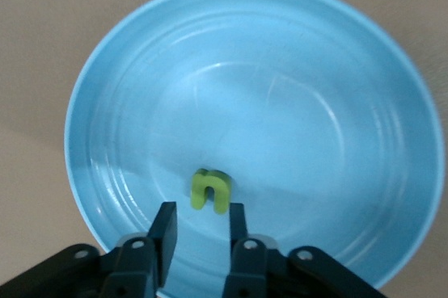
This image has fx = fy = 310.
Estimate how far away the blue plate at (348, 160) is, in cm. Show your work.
True size ≈ 19.4 cm
Edges: (65, 157), (438, 119)
Apparent size = sqrt((438 - 65)^2 + (157 - 119)^2) = 375 px
Depth = focal length * true size / apparent size = 310 * 19.4 / 375 = 16.0 cm
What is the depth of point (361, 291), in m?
0.092
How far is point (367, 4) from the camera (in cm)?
15.8
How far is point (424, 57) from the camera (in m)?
0.161
